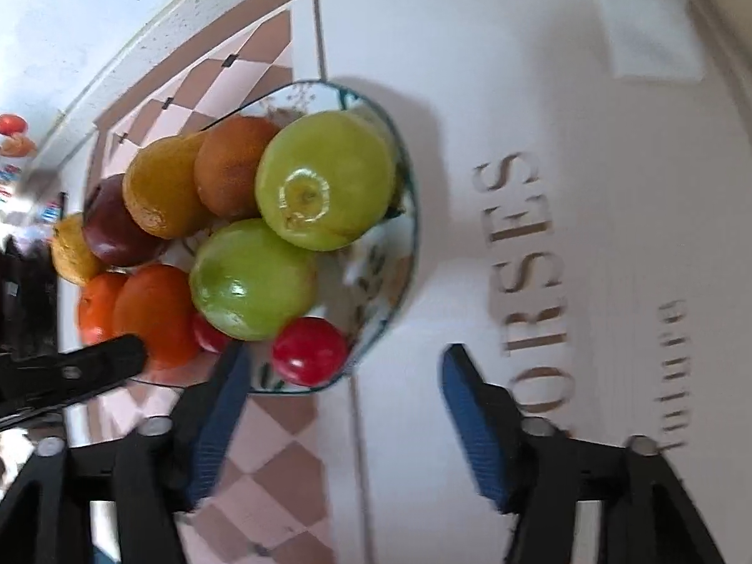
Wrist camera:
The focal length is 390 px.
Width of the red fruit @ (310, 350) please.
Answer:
1.1 inches.
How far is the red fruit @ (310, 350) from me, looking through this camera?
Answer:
5.6 inches.
